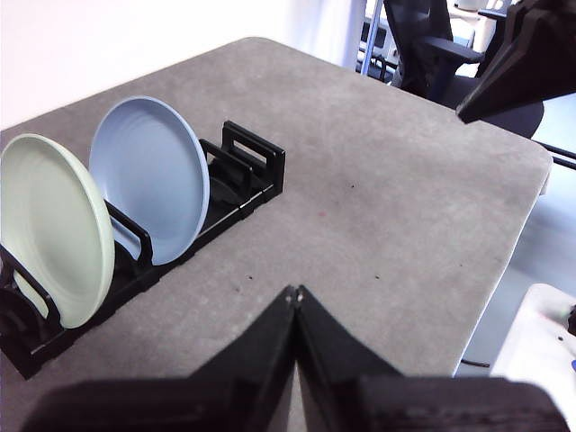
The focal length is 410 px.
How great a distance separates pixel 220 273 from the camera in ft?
1.714

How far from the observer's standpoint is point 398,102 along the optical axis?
0.898 m

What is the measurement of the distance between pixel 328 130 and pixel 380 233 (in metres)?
0.278

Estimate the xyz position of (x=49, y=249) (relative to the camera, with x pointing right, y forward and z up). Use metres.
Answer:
(-0.273, 0.459, -0.037)

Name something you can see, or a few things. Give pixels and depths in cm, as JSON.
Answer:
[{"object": "green plate", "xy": [54, 226], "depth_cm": 44.9}]

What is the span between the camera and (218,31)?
100.9cm

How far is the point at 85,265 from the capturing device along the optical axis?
42.3 centimetres

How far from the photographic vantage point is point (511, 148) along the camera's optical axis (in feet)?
2.618

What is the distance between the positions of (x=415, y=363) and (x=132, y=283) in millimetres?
335

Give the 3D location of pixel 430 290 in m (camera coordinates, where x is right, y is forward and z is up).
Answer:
(0.176, 0.531, -0.095)

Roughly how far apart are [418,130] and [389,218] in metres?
0.279

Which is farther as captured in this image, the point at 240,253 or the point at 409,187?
the point at 409,187

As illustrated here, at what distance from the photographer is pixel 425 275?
1.796 ft

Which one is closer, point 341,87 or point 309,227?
point 309,227

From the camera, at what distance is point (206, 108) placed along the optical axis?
812mm

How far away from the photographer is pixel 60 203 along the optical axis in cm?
43.3

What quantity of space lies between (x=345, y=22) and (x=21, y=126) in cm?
118.0

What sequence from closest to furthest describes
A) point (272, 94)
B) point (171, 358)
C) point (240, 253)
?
point (171, 358), point (240, 253), point (272, 94)
